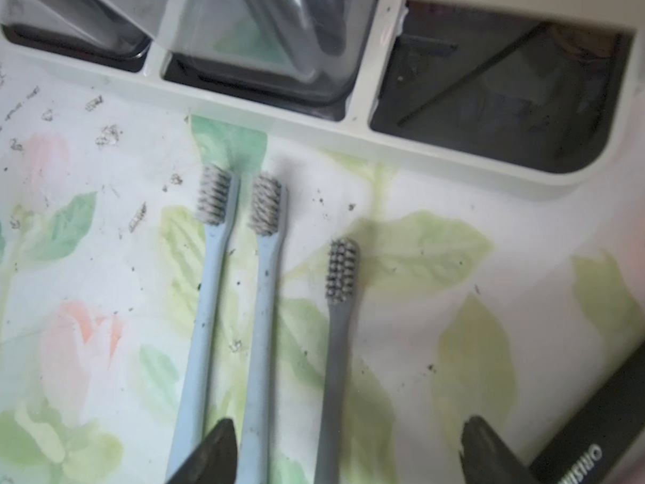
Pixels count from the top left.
(1) If we only count the gripper's forward direction, how far is the slim grey plastic toothbrush seen at column 345, row 256 from the fingertips? No need to be exact.
Solution: 4 centimetres
(2) Tell me whether the hand should shift up or down, as the wrist camera sees it, to point at the slim grey plastic toothbrush seen at column 345, row 256.
Solution: up
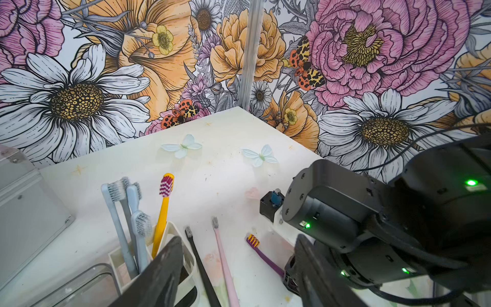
(3) If we only count the gripper's forward direction, how far is the pink toothbrush seen at column 229, row 282 from the fingertips? No need to be exact.
Solution: 10 centimetres
(4) Tell me whether the hand should shift up or down, as the wrist camera sees it, to point at the pink toothbrush seen at column 229, row 282.
Solution: down
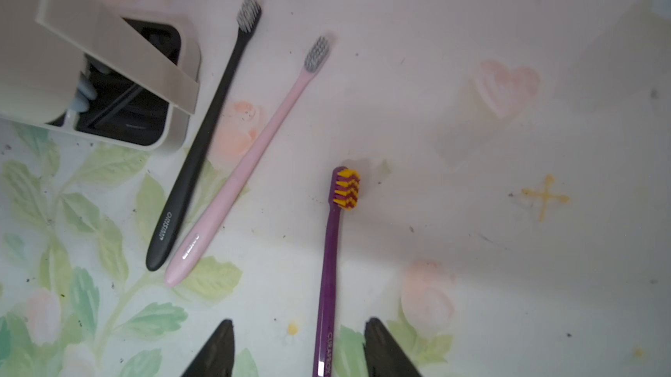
(5) If we only count the gripper's forward direction, how far is the toothbrush seen at column 196, row 242 from the fingertips? No need to be exact.
Solution: 8 centimetres
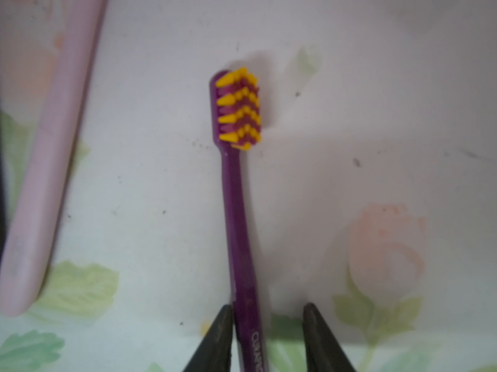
(6) If we only count the gripper's forward direction, how far is the toothbrush seen at column 29, row 242 from the fingertips? No need to be exact.
Solution: 1 centimetre
